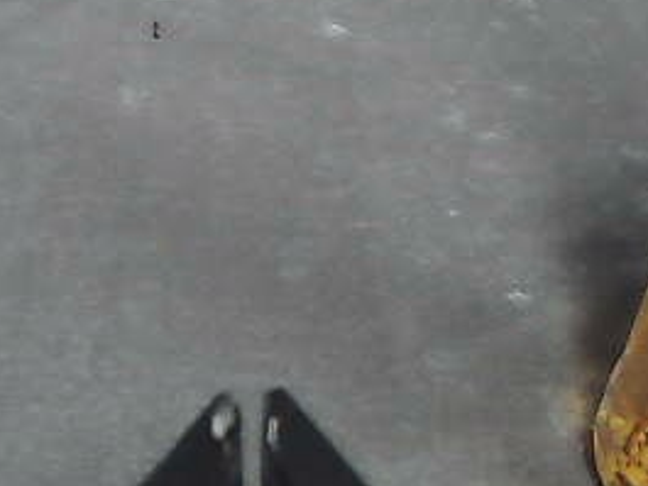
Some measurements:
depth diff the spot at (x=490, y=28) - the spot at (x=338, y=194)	11.6 cm
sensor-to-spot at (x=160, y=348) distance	30.4 cm
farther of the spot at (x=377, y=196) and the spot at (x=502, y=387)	the spot at (x=377, y=196)
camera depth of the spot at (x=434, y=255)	35.3 cm
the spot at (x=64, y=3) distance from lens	46.9 cm
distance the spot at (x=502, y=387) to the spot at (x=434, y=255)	5.8 cm
